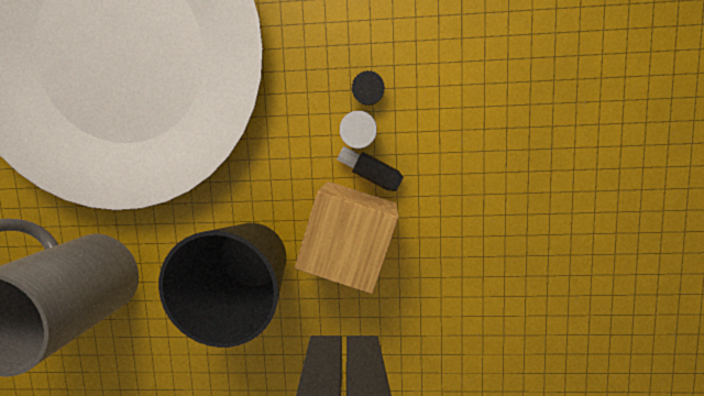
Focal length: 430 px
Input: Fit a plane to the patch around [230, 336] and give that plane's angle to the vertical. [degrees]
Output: 9°
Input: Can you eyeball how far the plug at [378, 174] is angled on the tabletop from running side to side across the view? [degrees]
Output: 27°
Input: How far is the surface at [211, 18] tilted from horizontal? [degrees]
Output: 18°
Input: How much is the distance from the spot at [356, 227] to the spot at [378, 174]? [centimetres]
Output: 5.8 centimetres
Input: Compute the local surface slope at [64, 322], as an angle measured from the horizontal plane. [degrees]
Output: 90°
